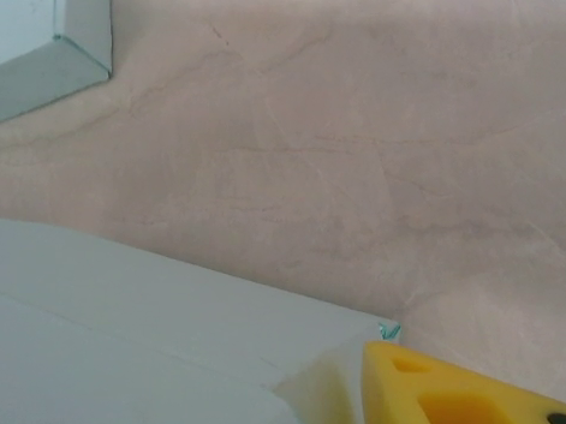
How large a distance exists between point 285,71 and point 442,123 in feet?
0.286

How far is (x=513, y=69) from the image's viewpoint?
0.205 metres

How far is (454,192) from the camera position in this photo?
0.203 meters

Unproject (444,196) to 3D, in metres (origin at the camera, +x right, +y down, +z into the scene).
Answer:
(0.070, -0.007, 0.204)

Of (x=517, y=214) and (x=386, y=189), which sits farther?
(x=386, y=189)

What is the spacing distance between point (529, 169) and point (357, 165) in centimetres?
7.4

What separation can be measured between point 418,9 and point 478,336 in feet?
0.514

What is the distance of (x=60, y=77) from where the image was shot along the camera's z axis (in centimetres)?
28.2

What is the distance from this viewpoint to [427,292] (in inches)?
7.80

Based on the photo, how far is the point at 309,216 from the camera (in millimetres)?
224

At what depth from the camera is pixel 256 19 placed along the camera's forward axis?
0.857 feet

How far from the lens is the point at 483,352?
0.186m

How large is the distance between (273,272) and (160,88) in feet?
0.430

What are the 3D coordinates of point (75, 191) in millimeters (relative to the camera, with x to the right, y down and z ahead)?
(-122, -12, 280)

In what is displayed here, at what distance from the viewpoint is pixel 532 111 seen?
0.650 ft

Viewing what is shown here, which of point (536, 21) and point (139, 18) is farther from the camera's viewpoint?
point (139, 18)

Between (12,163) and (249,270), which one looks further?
(12,163)

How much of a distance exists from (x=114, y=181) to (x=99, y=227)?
27 mm

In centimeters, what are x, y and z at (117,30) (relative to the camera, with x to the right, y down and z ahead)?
(-10.6, -11.6, 29.9)

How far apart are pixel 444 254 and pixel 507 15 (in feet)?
0.381

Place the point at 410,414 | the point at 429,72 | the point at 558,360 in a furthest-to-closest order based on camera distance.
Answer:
the point at 429,72, the point at 558,360, the point at 410,414

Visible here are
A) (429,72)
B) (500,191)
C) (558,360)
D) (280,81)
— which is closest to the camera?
(558,360)

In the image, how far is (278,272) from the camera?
224 millimetres
